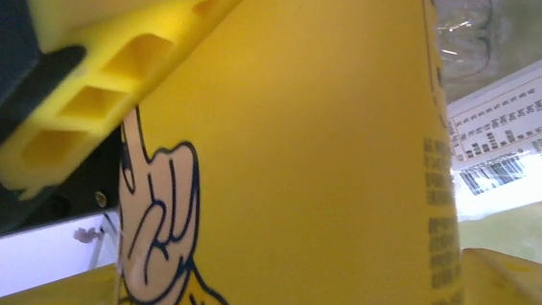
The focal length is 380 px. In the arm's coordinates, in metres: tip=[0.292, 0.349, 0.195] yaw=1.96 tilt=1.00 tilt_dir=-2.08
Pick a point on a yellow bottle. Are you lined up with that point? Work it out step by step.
Yellow bottle: at (234, 178)
Where the gripper would land if lowered vertically: (523, 244)
Error right in the image: about 0.017 m (measured in the arm's xy plane; from this camera angle, the point appears left of the landing spot)
Error up in the image: about 0.018 m
Image right, in the arm's axes = (cos(yaw), sin(yaw)) = (cos(1.96), sin(1.96)) = (-0.379, 0.925)
Image up, in the arm's axes = (-sin(yaw), cos(yaw)) = (-0.925, -0.379)
Move = error right * image right + error up * image up = 0.017 * (-0.379, 0.925) + 0.018 * (-0.925, -0.379) = (-0.023, 0.009) m
New position = tip + move = (0.292, 0.349) + (-0.023, 0.009) = (0.269, 0.358) m
Distance to move = sqrt((-0.023)^2 + 0.009^2) = 0.025 m
Lined up (within 0.02 m)? 0.025 >= 0.02, so no
